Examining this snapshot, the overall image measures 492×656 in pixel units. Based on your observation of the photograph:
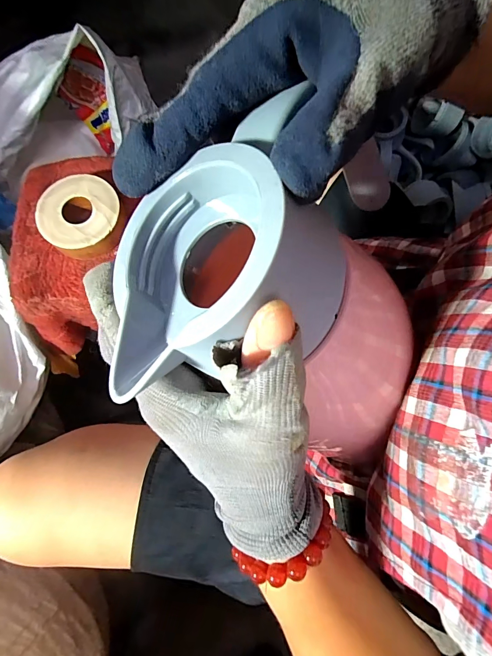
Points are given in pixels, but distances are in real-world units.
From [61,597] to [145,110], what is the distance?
0.910 m

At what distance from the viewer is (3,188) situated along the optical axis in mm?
706

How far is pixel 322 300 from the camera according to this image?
0.148m

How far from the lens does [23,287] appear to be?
1.373ft

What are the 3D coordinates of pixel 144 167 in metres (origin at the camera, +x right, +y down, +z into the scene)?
(-0.042, -0.066, 0.140)

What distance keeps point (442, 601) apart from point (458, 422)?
84 millimetres

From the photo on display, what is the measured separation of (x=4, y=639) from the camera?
318 mm

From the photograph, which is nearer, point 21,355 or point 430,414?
point 430,414

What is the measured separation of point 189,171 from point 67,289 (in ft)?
1.105

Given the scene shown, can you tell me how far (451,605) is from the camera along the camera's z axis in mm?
154

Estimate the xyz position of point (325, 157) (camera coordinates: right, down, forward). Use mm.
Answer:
(26, -56, 111)

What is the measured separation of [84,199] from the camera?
425 millimetres

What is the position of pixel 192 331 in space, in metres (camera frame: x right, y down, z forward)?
(-0.018, 0.001, 0.117)

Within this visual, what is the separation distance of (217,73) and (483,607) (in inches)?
9.29

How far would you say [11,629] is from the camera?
0.331m

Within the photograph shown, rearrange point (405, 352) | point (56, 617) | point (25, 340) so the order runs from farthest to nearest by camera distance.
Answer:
point (25, 340) > point (56, 617) > point (405, 352)

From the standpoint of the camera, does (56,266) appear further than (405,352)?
Yes

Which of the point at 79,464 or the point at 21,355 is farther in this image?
the point at 21,355

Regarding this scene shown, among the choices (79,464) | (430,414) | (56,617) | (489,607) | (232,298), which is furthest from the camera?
(56,617)

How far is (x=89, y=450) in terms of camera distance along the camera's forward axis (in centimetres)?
32.5

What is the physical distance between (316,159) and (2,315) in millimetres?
488

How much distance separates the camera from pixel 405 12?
0.419ft

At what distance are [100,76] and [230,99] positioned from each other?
2.850 feet
